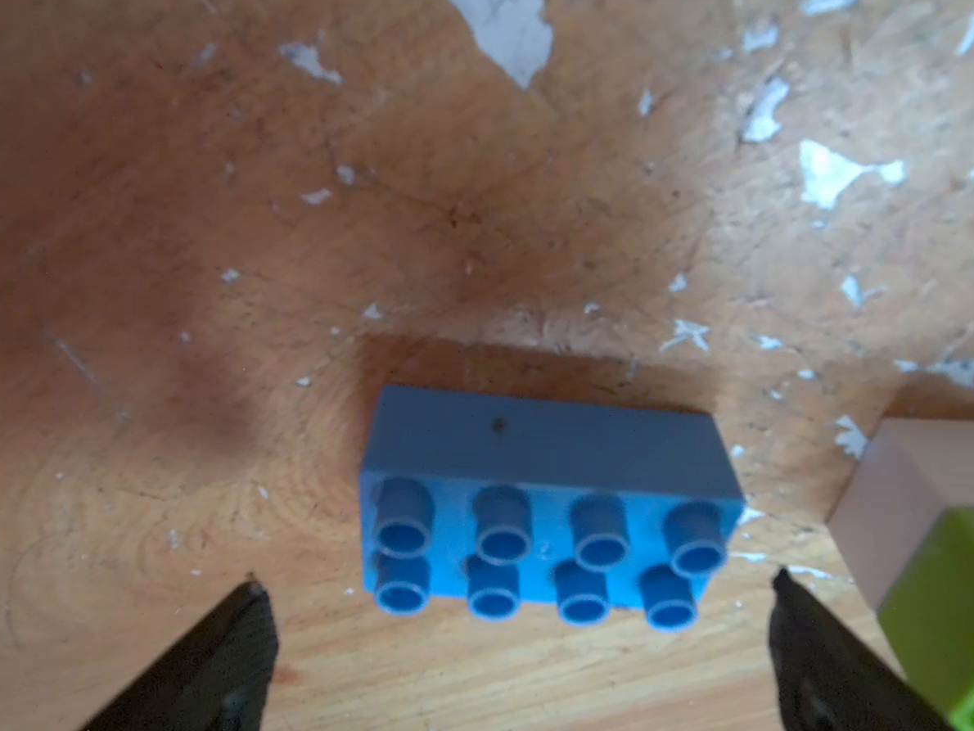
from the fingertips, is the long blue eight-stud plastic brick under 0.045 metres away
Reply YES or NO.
YES.
